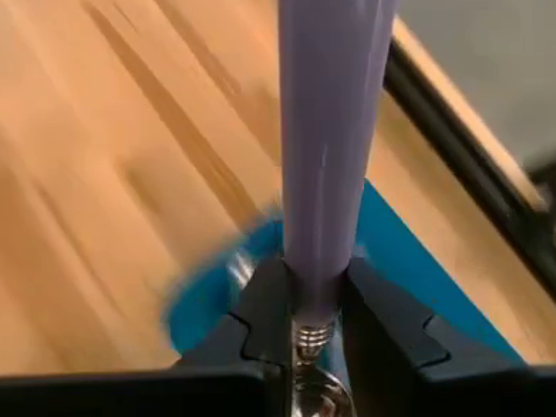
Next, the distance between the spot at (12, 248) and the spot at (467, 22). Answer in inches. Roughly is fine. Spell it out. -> fifty-six inches
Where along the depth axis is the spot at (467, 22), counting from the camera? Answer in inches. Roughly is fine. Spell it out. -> fifty-three inches
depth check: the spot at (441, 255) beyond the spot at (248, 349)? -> yes
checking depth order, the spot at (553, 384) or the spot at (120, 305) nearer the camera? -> the spot at (553, 384)
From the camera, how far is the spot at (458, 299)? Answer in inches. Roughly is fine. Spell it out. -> ten inches
